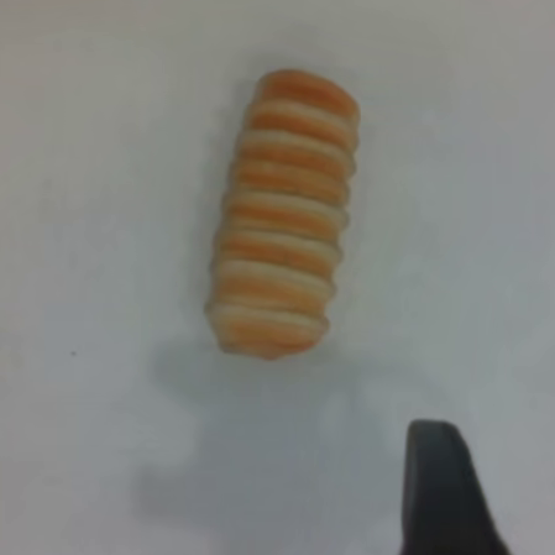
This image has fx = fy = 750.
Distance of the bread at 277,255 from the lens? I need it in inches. 14 in.
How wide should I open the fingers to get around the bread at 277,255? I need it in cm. 6 cm.
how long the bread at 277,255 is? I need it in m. 0.14 m.
